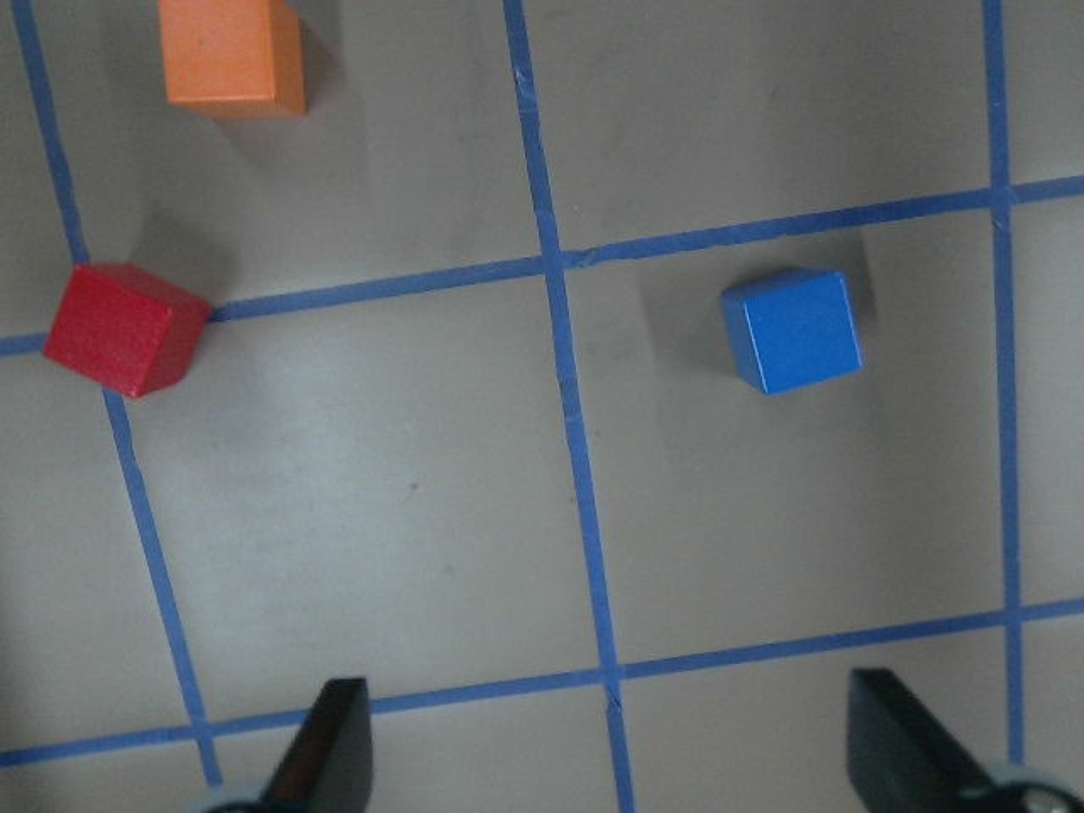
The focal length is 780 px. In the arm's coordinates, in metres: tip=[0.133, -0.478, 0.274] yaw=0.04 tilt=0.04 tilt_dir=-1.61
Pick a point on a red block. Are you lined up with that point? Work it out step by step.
Red block: pixel (122, 331)
Where the gripper would land: (570, 443)
Offset right in the picture ≈ -0.214 m
Offset up in the picture ≈ 0.069 m
Picture right, in the arm's axes = (cos(yaw), sin(yaw)) = (cos(0.04), sin(0.04)) = (0.999, 0.040)
Picture up, in the arm's axes = (-sin(yaw), cos(yaw)) = (-0.040, 0.999)
Move = offset right × picture right + offset up × picture up = -0.214 × (0.999, 0.040) + 0.069 × (-0.040, 0.999) = (-0.217, 0.060) m
New position = tip + move = (0.133, -0.478) + (-0.217, 0.060) = (-0.084, -0.418) m
Distance to move = √((-0.217)² + 0.060²) = 0.225 m
Lined up (within 0.02 m)? 0.225 ≥ 0.02, so no
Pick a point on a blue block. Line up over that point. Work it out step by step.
Blue block: pixel (791, 331)
Where the gripper would land: (570, 443)
Offset right in the picture ≈ 0.106 m
Offset up in the picture ≈ 0.064 m
Picture right, in the arm's axes = (cos(yaw), sin(yaw)) = (cos(0.04), sin(0.04)) = (0.999, 0.040)
Picture up, in the arm's axes = (-sin(yaw), cos(yaw)) = (-0.040, 0.999)
Move = offset right × picture right + offset up × picture up = 0.106 × (0.999, 0.040) + 0.064 × (-0.040, 0.999) = (0.103, 0.068) m
New position = tip + move = (0.133, -0.478) + (0.103, 0.068) = (0.236, -0.410) m
Distance to move = √(0.103² + 0.068²) = 0.123 m
Lined up to begin with (within 0.02 m)? 0.123 ≥ 0.02, so no
